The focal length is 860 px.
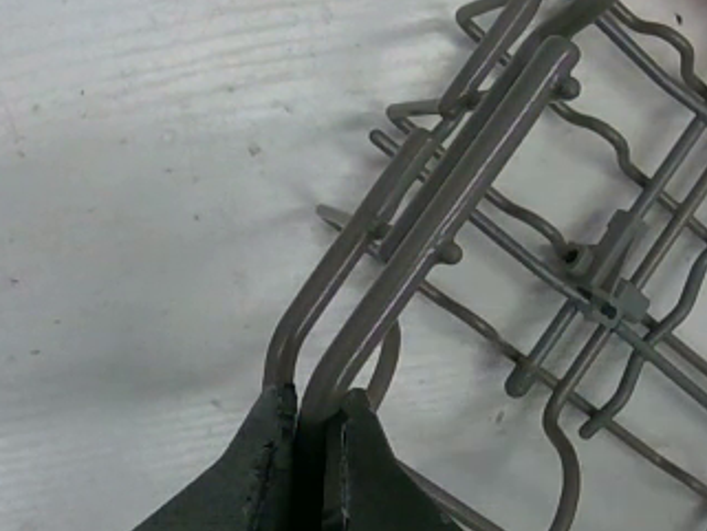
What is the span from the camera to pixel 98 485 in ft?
0.688

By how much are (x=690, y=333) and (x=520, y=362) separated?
5.3cm

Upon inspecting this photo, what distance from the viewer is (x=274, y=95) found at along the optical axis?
20.8 cm

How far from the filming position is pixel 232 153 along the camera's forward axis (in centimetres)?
20.7

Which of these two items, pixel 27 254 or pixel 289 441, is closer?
pixel 289 441

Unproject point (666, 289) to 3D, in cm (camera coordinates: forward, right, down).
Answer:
(23.5, 8.6, 0.7)

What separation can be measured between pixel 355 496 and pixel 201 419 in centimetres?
13.1

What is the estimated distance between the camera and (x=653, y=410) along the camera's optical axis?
0.788 ft

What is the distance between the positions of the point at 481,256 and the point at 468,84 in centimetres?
4.3

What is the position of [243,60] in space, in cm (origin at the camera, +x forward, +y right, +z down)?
(20.5, -2.6, -4.8)

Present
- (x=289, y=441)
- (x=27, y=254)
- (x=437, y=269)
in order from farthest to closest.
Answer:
(x=437, y=269), (x=27, y=254), (x=289, y=441)

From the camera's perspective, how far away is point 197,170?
206 mm

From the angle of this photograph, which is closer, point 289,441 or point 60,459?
point 289,441

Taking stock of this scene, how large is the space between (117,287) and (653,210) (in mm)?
140

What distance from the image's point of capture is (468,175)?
121 millimetres

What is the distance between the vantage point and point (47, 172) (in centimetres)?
19.8

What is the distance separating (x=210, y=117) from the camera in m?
0.205

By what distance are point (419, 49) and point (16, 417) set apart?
0.132 meters

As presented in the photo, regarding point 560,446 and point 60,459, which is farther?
point 560,446

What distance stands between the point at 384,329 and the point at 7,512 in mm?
132

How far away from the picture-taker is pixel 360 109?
8.36 inches

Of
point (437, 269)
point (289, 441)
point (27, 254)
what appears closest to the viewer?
point (289, 441)

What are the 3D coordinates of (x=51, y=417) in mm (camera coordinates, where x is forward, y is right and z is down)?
(205, -73, 37)
